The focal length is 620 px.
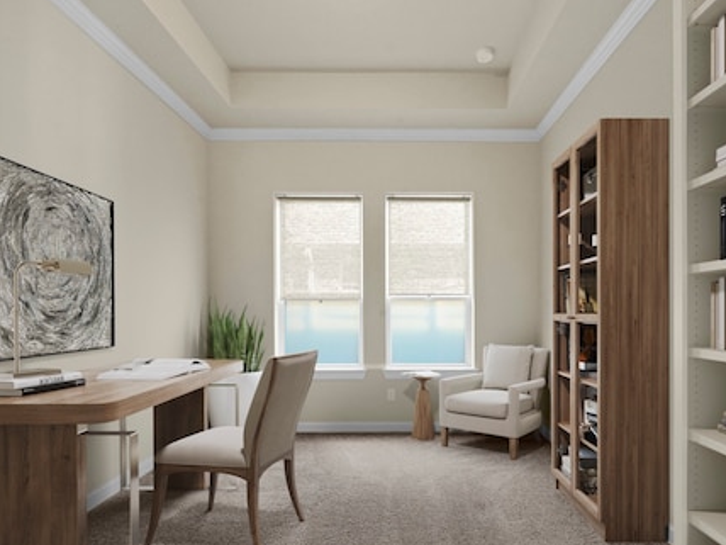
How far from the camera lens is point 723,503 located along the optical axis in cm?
204

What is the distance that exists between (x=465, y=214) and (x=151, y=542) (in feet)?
12.6

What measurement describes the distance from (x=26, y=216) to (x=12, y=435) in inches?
42.9

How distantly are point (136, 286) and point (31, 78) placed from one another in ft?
4.78

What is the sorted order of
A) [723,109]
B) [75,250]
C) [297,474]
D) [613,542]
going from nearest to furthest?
[723,109] < [613,542] < [75,250] < [297,474]

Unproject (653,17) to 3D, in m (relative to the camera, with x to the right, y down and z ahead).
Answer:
(1.48, -1.29, 3.11)

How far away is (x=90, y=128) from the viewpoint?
3.57 meters

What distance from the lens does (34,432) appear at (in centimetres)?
227

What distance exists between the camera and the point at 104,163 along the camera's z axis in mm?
3708

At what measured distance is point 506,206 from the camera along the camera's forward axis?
558cm

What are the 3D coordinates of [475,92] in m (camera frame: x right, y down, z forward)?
(0.93, -1.46, 5.08)

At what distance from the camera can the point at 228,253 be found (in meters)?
5.66

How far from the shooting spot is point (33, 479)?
7.44ft

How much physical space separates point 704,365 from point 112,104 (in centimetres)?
347

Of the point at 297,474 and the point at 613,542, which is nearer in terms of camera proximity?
the point at 613,542

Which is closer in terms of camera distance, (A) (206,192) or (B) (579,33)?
(B) (579,33)

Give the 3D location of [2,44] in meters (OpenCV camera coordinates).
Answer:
(-1.53, -0.96, 2.80)

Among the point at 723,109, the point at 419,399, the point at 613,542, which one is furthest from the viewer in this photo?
the point at 419,399

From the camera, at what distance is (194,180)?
208 inches

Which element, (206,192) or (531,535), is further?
(206,192)

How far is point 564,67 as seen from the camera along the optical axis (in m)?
4.17

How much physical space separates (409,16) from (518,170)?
196 centimetres

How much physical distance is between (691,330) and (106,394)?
211 centimetres
